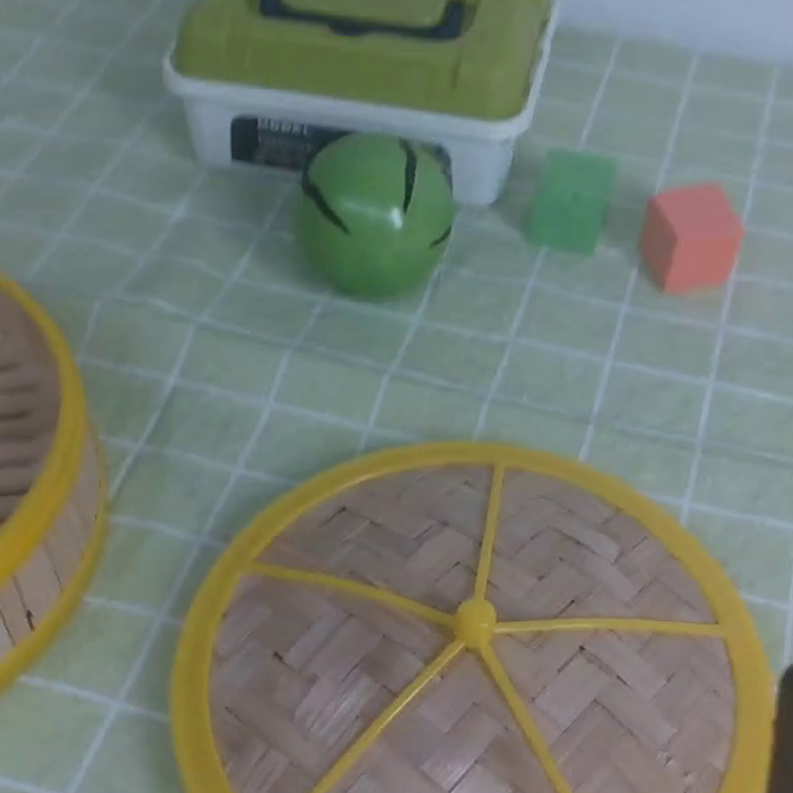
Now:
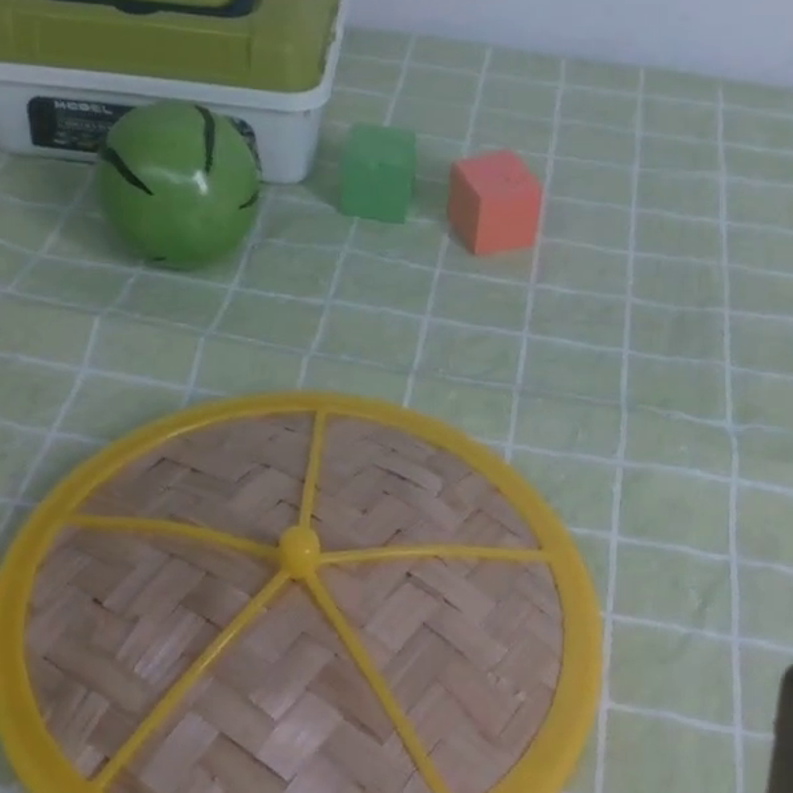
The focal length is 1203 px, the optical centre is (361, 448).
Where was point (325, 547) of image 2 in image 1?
[500, 617]
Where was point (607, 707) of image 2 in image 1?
hidden
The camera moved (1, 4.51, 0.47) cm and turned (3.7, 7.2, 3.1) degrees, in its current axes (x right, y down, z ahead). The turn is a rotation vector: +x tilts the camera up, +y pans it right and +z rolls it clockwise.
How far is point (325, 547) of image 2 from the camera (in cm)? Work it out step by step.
Match in image 1: (500, 617)
Lens distortion: small
Without the rotation = (500, 617) rotated by (-3.7, -7.2, -3.1) degrees = (360, 692)
Disparity in y = 692 - 547 = 145 px
Pixels from centre = 692 - 448 = 244 px
Depth = (focal length × move down - pixels from centre × move ahead) / disparity = (1203 × 4.51 - 244 × 0.47) / 145 = (5425.53 - 114.68) / 145 = 5310.85 / 145 = 36.6 cm
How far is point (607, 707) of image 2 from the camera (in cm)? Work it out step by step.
Match in image 1: hidden, so can't triangulate
Depth by eye ≈ 35.5 cm
